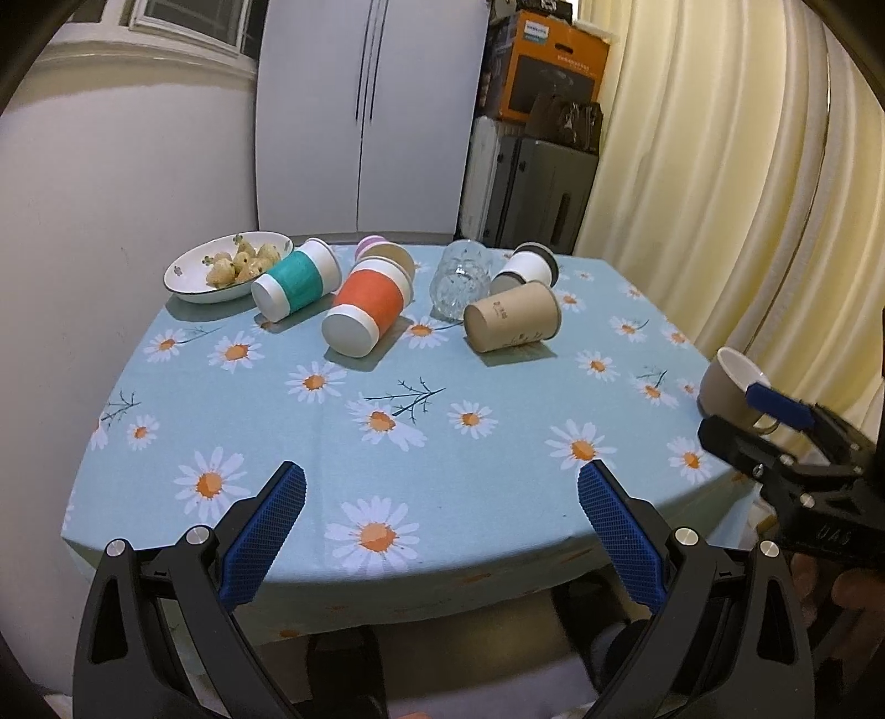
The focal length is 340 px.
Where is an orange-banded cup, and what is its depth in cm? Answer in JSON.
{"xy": [376, 290], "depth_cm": 32.1}
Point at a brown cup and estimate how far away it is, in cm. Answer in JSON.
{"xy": [520, 316], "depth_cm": 33.6}
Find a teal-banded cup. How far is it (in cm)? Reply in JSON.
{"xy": [302, 278], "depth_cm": 34.4}
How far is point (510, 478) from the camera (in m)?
0.25
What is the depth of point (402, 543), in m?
0.20
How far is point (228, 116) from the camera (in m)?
0.83
